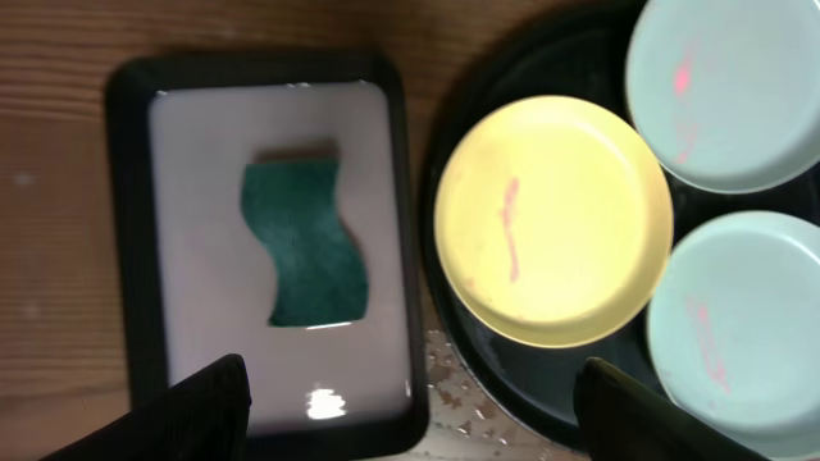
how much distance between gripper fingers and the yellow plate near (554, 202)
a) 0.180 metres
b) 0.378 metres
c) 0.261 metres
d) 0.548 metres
c
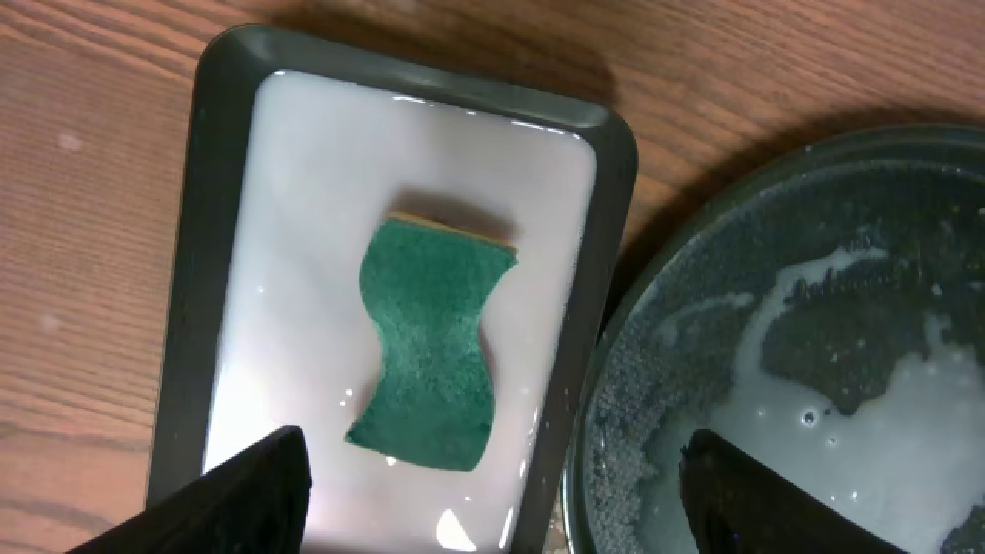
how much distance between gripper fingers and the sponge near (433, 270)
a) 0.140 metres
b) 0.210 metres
a
